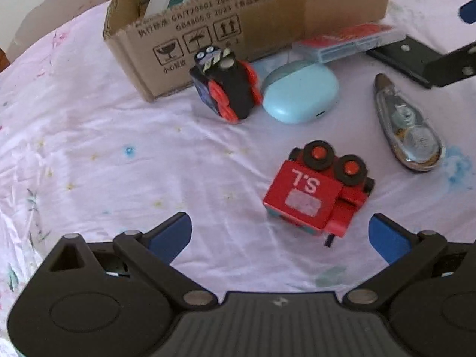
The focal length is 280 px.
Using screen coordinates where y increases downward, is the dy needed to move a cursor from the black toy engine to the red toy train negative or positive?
positive
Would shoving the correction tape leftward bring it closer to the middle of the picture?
yes
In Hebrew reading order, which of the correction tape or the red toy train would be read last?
the red toy train
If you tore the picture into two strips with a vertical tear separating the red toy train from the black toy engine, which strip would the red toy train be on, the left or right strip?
right
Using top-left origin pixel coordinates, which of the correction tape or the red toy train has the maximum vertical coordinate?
the red toy train
